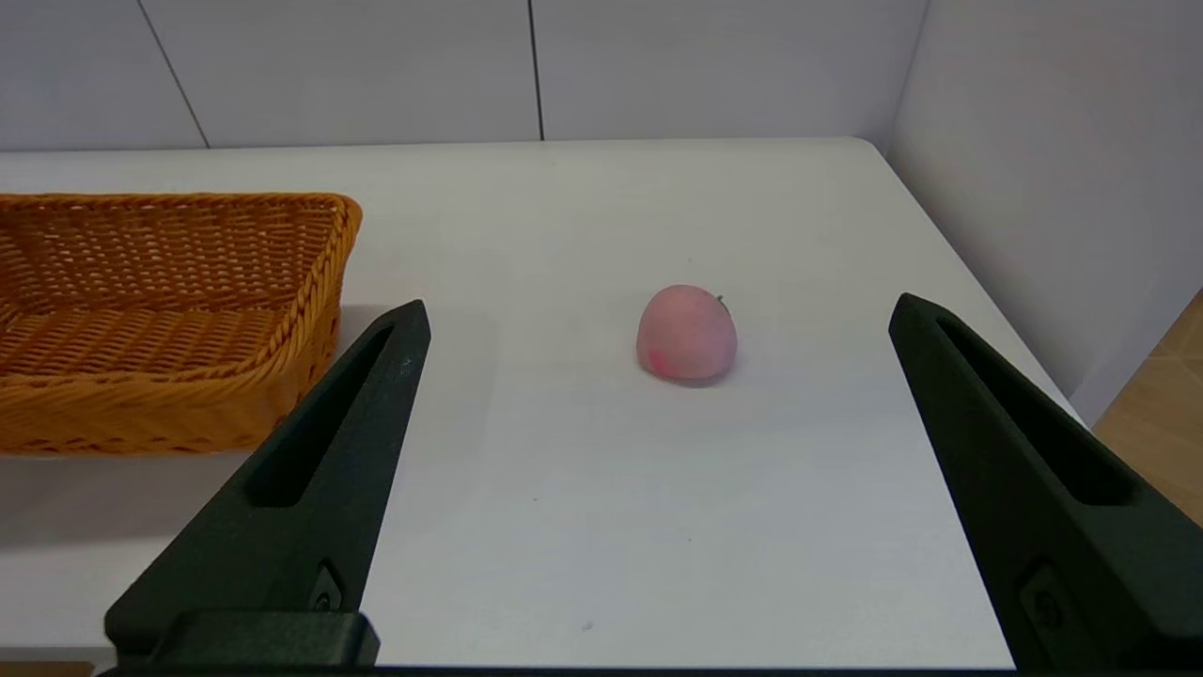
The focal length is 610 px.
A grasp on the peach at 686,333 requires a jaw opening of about 6.5 centimetres.
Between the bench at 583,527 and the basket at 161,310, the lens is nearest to the bench.
